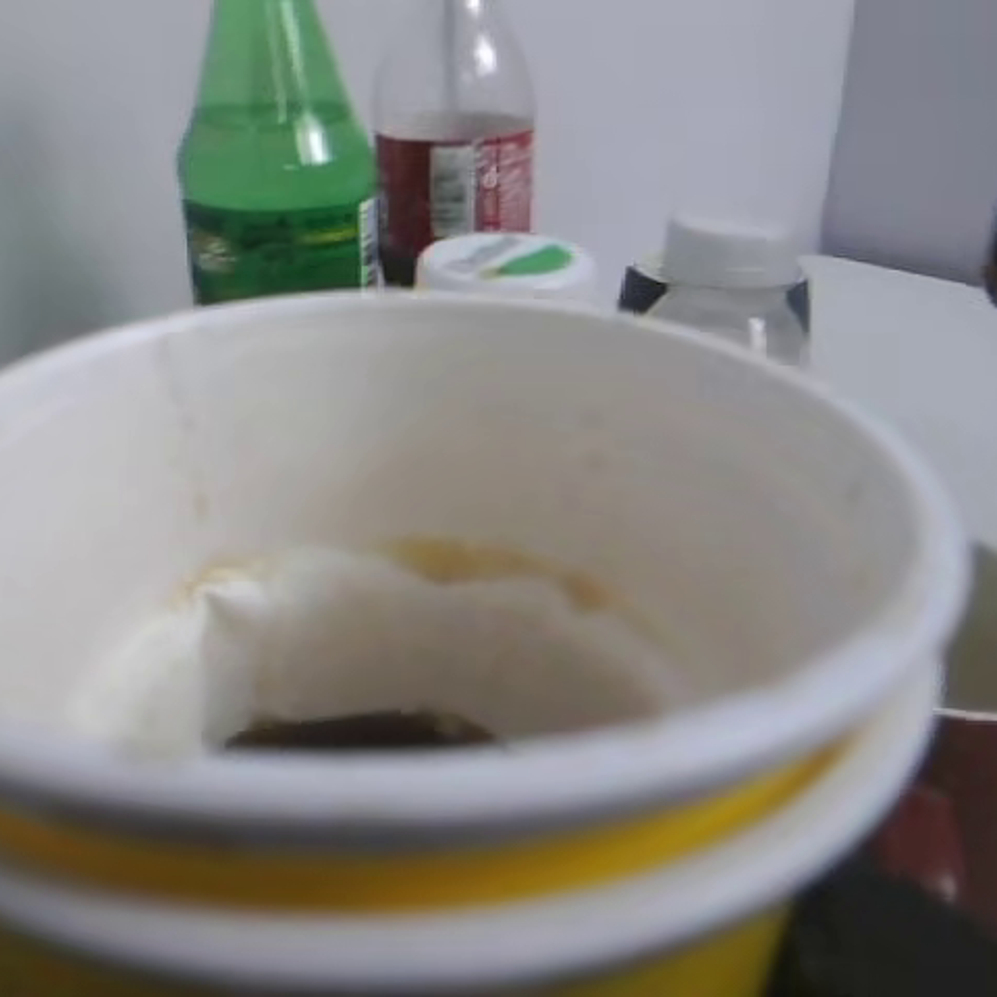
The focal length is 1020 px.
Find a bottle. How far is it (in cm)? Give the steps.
Pixel: (277, 167)
Opposite edges: (179, 155), (365, 135)
Apparent size = sqrt((365 - 179)^2 + (155 - 135)^2) = 187 px
True size: about 5.6 cm
Distance from the camera = focal length * true size / apparent size = 1020 * 5.6 / 187 = 30.5 cm
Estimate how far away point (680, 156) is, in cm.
63.0
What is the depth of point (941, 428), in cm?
50.5
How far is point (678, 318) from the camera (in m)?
0.31
